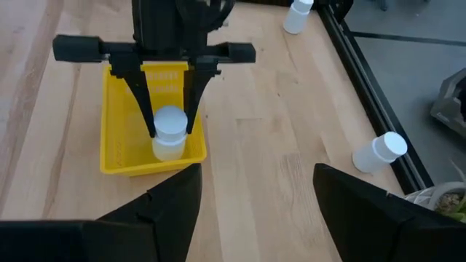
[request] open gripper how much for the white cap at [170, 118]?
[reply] 33 mm.
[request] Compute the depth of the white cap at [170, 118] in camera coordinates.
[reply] 249 mm.
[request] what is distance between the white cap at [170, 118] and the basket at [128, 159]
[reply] 108 mm.
